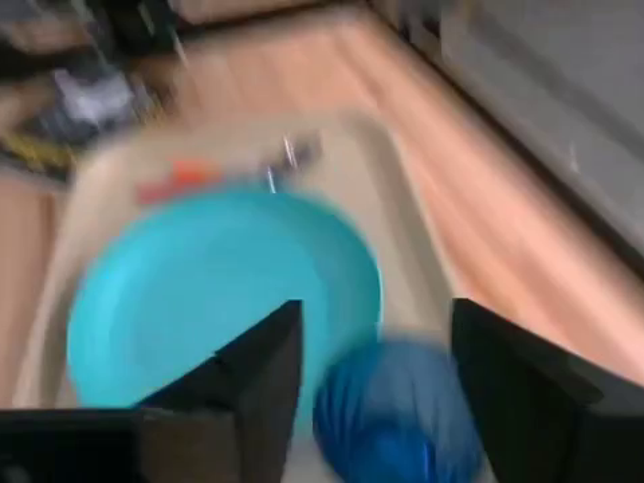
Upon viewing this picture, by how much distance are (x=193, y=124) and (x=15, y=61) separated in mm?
295

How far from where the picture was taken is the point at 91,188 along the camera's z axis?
0.462m

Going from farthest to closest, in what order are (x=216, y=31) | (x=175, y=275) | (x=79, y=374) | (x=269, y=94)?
(x=216, y=31) > (x=269, y=94) > (x=175, y=275) > (x=79, y=374)

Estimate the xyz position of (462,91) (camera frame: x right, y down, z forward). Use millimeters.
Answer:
(180, -192, 548)

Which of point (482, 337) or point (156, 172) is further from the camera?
point (156, 172)

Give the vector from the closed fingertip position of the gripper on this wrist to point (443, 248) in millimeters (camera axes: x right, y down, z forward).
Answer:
(94, -12, 278)

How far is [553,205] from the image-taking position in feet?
1.405

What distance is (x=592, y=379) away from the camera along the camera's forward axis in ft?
0.211

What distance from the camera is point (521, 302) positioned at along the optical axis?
0.366 metres

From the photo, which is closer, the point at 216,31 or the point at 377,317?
the point at 377,317

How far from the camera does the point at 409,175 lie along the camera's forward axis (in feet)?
1.433

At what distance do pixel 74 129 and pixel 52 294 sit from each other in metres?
0.236

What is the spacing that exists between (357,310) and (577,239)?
8.89 inches

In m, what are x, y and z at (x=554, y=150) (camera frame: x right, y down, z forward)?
(0.263, -0.102, 0.477)

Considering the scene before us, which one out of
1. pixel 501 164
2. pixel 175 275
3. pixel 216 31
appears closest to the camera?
pixel 175 275

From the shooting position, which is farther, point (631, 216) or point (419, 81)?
point (419, 81)

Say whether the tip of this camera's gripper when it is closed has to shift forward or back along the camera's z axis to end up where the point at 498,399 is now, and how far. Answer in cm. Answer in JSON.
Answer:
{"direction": "back", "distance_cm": 2.9}

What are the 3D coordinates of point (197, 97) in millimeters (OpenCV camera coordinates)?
(-161, -187, 571)

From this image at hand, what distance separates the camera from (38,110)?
0.543 meters

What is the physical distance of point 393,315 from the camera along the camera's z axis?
365 mm

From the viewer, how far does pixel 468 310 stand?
3.72 inches

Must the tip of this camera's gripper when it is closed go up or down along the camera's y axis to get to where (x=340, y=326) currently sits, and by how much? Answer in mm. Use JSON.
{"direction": "down", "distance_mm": 52}

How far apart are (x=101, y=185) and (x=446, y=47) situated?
0.480m

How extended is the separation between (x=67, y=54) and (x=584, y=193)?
26.85 inches

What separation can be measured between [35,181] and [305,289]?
1.081ft

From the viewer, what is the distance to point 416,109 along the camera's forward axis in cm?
53.2

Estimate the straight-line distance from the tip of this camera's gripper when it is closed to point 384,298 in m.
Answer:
0.271
